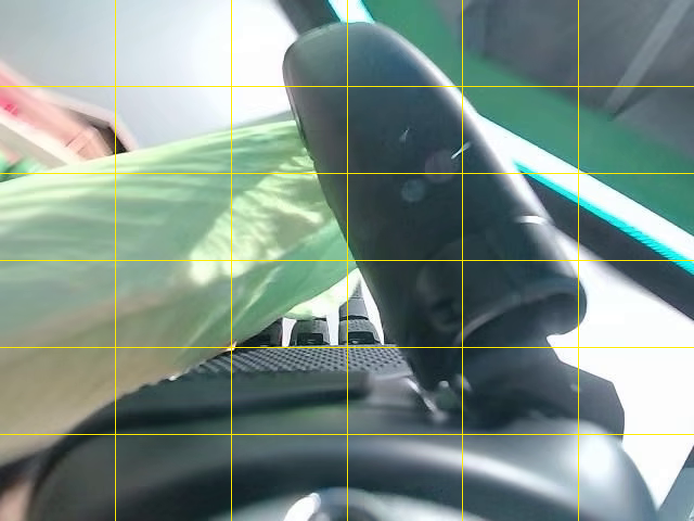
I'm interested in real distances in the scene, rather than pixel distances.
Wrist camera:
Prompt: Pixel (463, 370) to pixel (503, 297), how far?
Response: 15 millimetres

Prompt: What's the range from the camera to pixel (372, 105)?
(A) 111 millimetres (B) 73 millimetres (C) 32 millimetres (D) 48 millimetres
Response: (B)

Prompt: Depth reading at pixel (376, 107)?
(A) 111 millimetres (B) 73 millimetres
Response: (B)

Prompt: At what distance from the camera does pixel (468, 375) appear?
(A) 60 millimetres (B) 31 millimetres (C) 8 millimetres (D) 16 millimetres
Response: (A)

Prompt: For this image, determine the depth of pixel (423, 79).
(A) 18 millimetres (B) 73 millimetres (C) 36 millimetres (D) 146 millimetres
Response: (B)

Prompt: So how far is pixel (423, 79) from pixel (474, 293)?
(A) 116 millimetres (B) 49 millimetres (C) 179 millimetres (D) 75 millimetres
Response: (B)

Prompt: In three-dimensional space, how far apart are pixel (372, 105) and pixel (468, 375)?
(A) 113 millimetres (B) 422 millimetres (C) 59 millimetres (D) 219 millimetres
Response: (C)

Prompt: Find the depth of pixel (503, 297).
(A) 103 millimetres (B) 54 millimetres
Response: (B)

